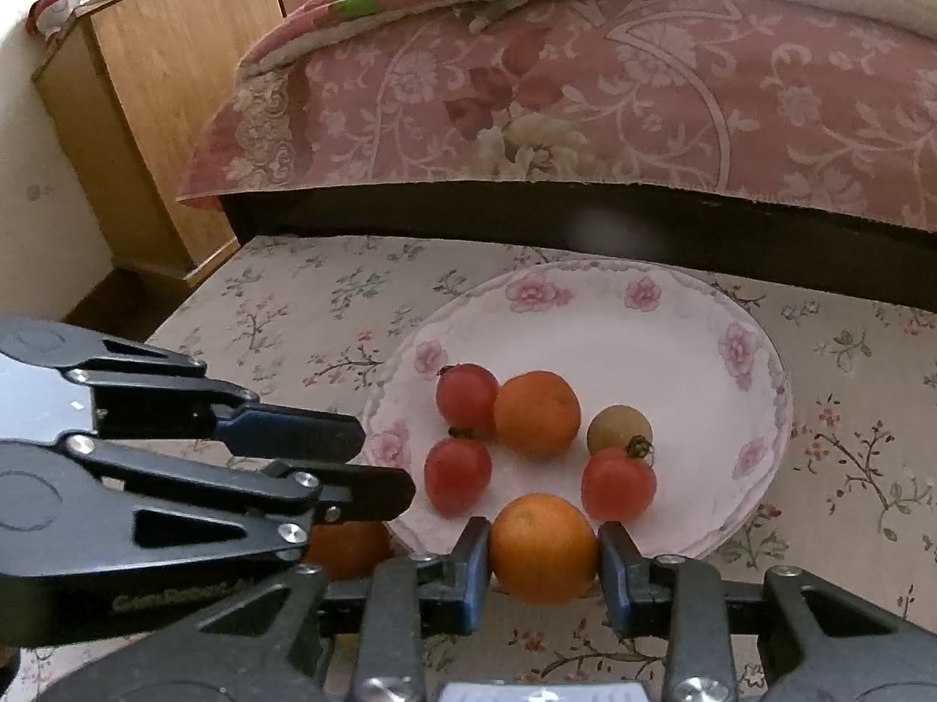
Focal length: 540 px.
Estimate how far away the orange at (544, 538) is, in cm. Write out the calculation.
Real size ≈ 2.9 cm
Opposite edges: (544, 493), (544, 604)
Apparent size = 604 − 493 = 111 px
Distance from the camera = focal length × real size ÷ apparent size = 540 × 2.9 ÷ 111 = 14.1 cm
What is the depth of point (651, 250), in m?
0.32
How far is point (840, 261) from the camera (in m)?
0.26
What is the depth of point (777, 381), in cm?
20.6
